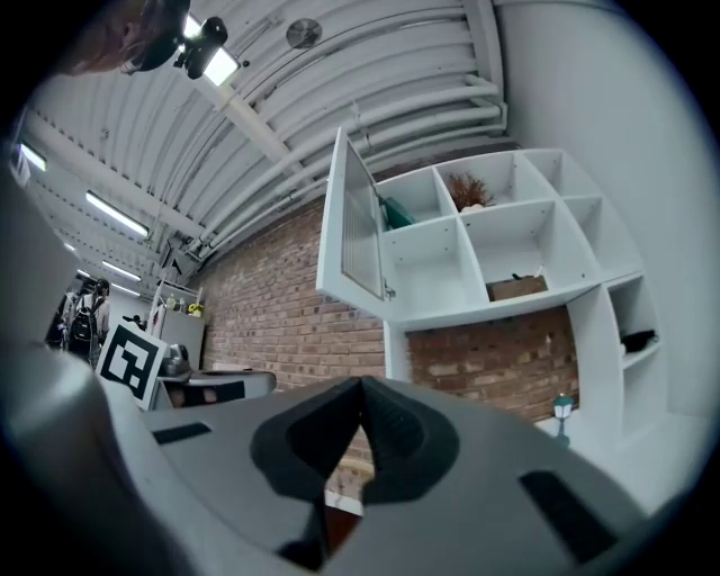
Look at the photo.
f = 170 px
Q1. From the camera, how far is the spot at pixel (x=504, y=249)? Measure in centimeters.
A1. 60.3

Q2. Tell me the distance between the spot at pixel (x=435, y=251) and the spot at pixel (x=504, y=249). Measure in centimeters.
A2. 31.7

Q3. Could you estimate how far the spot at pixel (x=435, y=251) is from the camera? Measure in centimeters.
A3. 68.7

